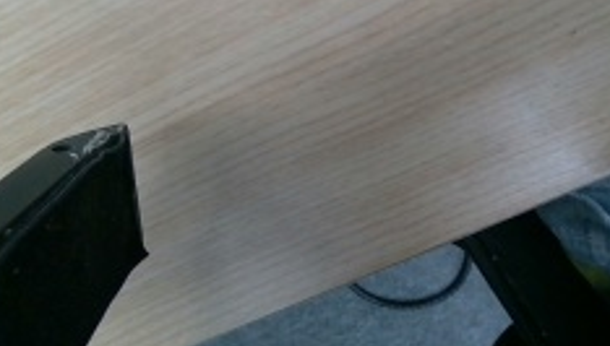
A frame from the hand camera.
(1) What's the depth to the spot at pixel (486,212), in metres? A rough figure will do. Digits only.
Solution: 0.11
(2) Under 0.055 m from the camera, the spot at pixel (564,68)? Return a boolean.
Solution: False
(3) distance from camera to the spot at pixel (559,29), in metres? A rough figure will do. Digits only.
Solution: 0.09
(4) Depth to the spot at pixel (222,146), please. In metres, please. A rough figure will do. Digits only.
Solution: 0.11
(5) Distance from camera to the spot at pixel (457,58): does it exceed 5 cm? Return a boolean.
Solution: True
